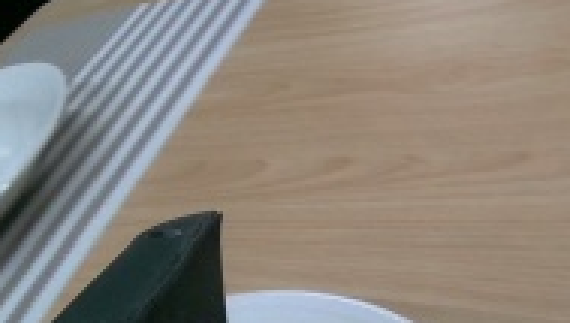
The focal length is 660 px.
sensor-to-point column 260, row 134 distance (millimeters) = 360
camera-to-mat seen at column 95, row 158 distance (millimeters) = 427
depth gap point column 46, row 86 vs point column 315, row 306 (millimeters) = 266
